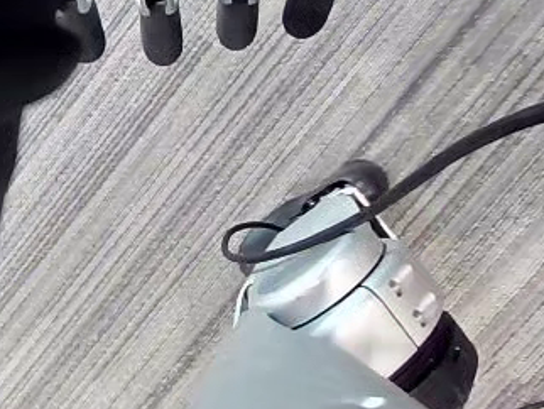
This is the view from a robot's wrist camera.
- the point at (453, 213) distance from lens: 53.8 cm
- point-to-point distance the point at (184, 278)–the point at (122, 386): 13.9 cm
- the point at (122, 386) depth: 56.7 cm
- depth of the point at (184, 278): 55.8 cm
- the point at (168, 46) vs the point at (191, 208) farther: the point at (191, 208)
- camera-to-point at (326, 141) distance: 54.4 cm
